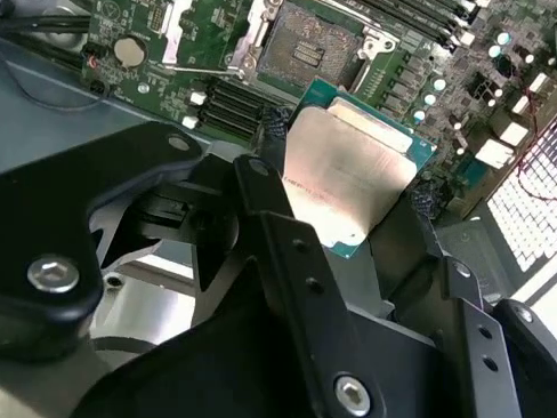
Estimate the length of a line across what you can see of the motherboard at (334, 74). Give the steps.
True size ≈ 33.3 cm
Edge pixels: (83, 74), (556, 74)
Apparent size = 556 - 83 = 473 px
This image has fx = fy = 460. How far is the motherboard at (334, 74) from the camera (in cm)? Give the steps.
Distance = focal length × true size / apparent size = 460 × 33.3 / 473 = 32.4 cm
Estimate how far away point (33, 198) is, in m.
0.070
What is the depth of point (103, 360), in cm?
6.4
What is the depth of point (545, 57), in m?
0.309
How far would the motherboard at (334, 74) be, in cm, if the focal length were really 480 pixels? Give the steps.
Distance = focal length × true size / apparent size = 480 × 33.3 / 473 = 33.8 cm
